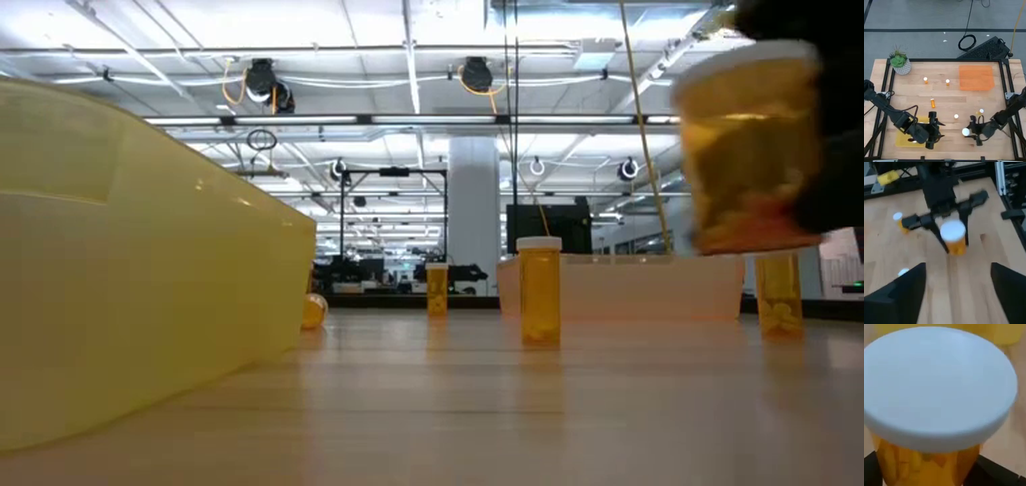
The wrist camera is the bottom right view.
<question>What is the direct line distance between the white cap at (933, 383) and pixel (975, 469) in cm? Use a full sentence.</question>
<answer>Taking depth into account, the white cap at (933, 383) and pixel (975, 469) are 4.7 cm apart.</answer>
<question>How far away does pixel (1024, 470) sit from the point where this was shot in cm? Use a full sentence.</question>
<answer>The camera's distance to pixel (1024, 470) comes out to 16.2 cm.</answer>
<question>is the white cap at (933, 383) more distant from the lens than pixel (882, 469)</question>
<answer>No.</answer>
<question>Give me the range from the camera to pixel (878, 476). Use cm. Use a full sentence.</question>
<answer>Measured from the camera, pixel (878, 476) is 8.4 cm away.</answer>
